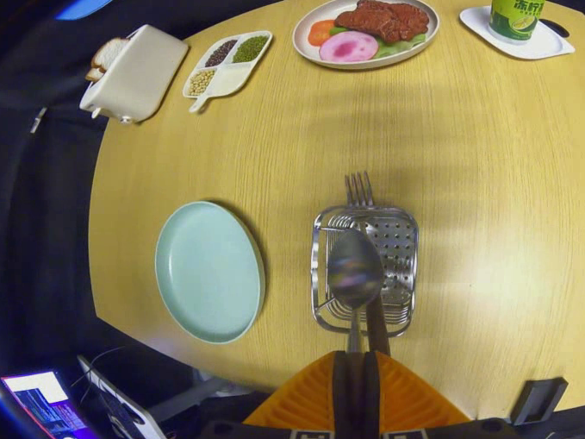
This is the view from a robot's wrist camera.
What's the depth to the spot at pixel (566, 239), in centimetres? No need to be exact. Tell me briefly. The depth of the spot at pixel (566, 239) is 19 cm.
Need to know the nearer one: the spot at pixel (251, 426) or the round wooden table at (533, 183). Use a full sentence. For the spot at pixel (251, 426) versus the round wooden table at (533, 183), closer to the camera is the spot at pixel (251, 426).
Quick one: depth of the spot at pixel (336, 118), in centimetres? No need to be exact. Use a full sentence. The distance from the camera to the spot at pixel (336, 118) is 32 cm.
